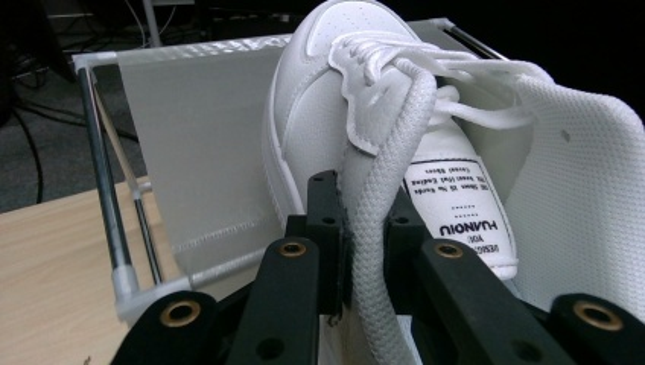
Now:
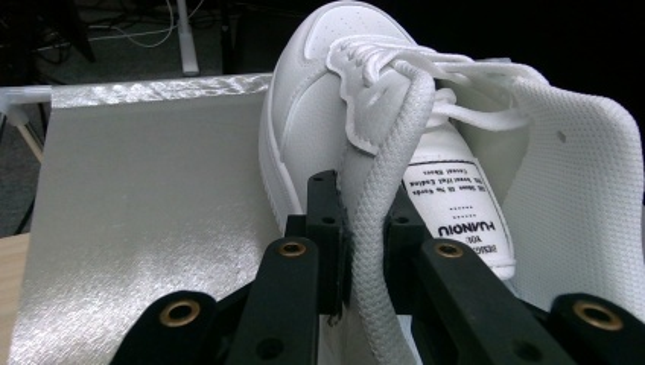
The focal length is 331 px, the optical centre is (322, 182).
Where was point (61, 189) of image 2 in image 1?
[146, 108]
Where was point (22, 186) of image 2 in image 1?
[19, 205]
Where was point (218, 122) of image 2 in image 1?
[239, 67]
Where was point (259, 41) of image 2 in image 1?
hidden
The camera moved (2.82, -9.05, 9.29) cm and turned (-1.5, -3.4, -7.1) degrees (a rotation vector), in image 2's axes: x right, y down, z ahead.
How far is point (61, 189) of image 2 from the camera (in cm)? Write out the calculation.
Same point in image 1: (146, 108)
Lens distortion: small
Without the rotation = (146, 108) rotated by (1.5, 3.4, 7.1) degrees = (180, 81)
Parallax in x = 180 - 61 = 119 px
Pixels from centre = 180 - 322 = -142 px
Depth = (focal length · move right - pixels from centre · move ahead) / parallax = (331 · 2.82 - (-142) · 9.29) / 119 = (933.42 - (-1319.18)) / 119 = 2252.6 / 119 = 18.9 cm
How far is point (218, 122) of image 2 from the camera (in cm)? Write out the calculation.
Same point in image 1: (239, 67)
Lens distortion: small
Without the rotation = (239, 67) rotated by (1.5, 3.4, 7.1) degrees = (274, 50)
Parallax in y = 50 - 122 = -72 px
Pixels from centre = 50 - 182 = -132 px
Depth = (focal length · move down - pixels from centre · move ahead) / parallax = (331 · (-9.05) - (-132) · 9.29) / (-72) = (-2995.55 - (-1226.28)) / (-72) = -1769.27 / (-72) = 24.6 cm
